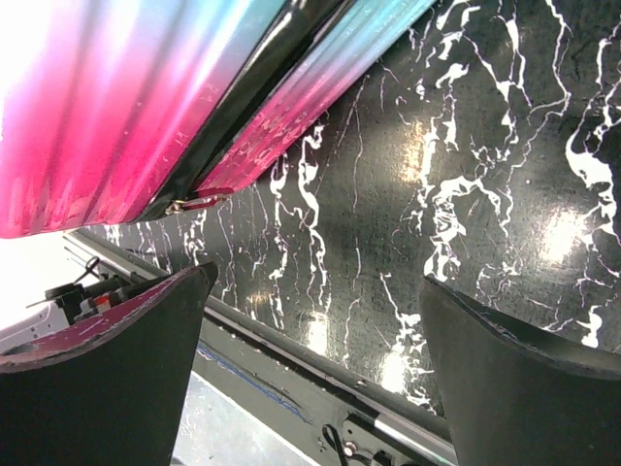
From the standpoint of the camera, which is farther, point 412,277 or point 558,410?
point 412,277

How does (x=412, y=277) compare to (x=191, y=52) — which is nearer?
(x=191, y=52)

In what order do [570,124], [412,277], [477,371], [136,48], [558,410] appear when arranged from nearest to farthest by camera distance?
1. [558,410]
2. [477,371]
3. [136,48]
4. [570,124]
5. [412,277]

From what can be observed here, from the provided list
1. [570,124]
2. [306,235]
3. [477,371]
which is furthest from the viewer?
[306,235]

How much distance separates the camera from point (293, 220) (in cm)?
39.1

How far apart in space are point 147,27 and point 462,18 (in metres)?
0.20

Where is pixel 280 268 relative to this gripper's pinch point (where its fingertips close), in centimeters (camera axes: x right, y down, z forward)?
(-3.5, 1.5, 27.4)

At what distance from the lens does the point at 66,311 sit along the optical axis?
591 mm

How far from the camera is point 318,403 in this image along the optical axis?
1.451ft

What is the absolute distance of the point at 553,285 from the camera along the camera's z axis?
0.827 feet

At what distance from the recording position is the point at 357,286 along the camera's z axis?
1.182 feet

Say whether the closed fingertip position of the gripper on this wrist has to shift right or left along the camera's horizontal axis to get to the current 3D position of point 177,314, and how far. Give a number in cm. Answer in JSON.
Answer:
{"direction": "left", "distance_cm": 4.1}

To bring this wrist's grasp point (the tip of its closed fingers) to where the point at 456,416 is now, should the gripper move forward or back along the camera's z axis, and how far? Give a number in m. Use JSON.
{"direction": "back", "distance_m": 0.038}

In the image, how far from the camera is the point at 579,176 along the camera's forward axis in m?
0.23

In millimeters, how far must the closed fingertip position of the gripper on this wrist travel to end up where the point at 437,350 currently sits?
52

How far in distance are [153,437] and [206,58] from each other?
15.3 centimetres

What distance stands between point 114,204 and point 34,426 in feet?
0.75

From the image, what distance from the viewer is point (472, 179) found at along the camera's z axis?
267 mm

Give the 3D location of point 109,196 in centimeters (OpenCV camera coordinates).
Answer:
(-13.5, -2.7, 24.9)

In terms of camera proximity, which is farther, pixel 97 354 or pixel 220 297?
pixel 220 297

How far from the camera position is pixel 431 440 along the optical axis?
363 millimetres

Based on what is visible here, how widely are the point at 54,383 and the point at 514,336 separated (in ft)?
0.30

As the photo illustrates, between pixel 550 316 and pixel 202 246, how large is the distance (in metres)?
0.41

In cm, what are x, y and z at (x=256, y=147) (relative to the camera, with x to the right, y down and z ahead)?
(-4.5, -7.0, 29.5)

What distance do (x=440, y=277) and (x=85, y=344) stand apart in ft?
0.88

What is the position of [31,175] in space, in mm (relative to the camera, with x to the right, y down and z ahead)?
(-146, -32, 193)

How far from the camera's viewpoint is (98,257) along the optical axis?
0.76 metres
